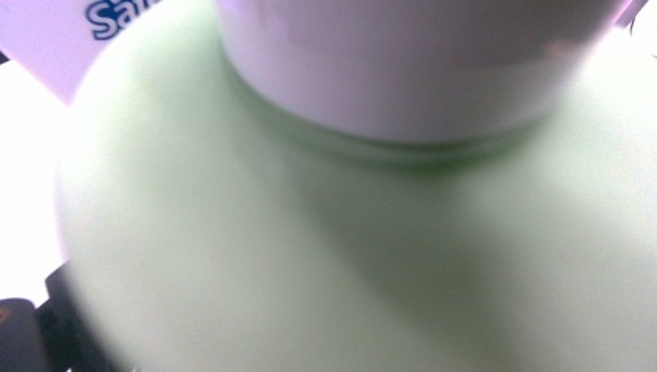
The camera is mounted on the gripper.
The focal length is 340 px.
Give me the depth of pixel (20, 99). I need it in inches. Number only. 11.8
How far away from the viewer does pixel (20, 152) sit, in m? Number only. 0.270
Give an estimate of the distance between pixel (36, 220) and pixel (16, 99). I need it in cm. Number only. 14.0
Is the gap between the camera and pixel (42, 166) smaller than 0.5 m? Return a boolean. True
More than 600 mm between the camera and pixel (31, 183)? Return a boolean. False
